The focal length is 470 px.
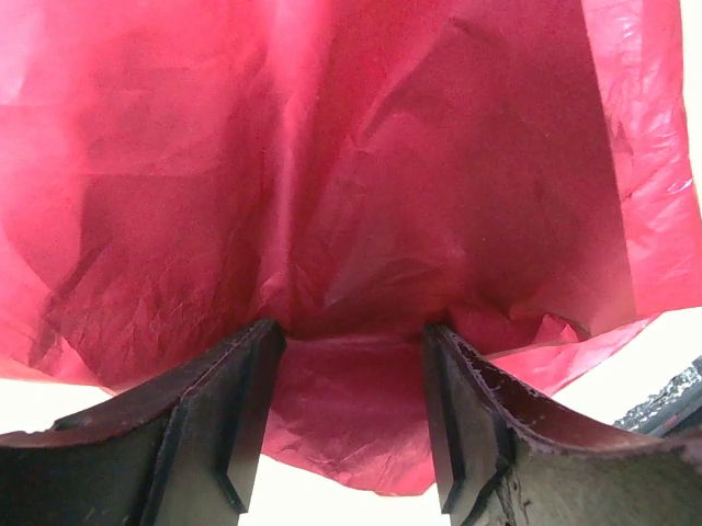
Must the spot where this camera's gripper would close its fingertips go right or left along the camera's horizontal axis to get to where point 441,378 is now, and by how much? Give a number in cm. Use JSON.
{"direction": "right", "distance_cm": 2.5}

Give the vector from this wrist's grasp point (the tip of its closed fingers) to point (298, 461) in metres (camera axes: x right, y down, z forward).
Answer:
(-0.017, 0.040, 0.008)

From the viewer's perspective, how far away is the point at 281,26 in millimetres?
112

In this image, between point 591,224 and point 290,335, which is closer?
point 591,224

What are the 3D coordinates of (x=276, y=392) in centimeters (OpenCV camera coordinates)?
(-2.3, 4.1, 15.2)

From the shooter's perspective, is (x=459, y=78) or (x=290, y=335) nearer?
(x=459, y=78)

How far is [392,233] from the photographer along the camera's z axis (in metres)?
0.131

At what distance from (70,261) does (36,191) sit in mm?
18

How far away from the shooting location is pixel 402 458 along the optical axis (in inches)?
6.19

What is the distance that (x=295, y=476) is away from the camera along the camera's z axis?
18.1 centimetres

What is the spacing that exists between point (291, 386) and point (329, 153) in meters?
0.075

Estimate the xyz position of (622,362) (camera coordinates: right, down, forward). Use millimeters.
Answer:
(107, 39, 180)

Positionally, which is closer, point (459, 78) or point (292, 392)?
point (459, 78)

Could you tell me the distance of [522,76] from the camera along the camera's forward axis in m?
0.110

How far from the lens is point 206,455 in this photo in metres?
0.098

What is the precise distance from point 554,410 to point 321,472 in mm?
98

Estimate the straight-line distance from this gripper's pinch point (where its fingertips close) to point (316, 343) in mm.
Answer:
11

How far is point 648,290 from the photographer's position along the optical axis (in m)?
0.128

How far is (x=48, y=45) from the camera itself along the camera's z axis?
4.11 inches

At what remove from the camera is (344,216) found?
0.130 m

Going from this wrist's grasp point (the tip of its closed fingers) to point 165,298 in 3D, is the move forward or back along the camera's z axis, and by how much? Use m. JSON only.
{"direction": "back", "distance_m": 0.019}

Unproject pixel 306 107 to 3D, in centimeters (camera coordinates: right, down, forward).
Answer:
(-1.1, -3.8, 11.7)

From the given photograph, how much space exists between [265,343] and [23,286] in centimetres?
6.1

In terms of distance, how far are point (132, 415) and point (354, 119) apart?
8.1 centimetres

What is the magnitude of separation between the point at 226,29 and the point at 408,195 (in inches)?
2.33
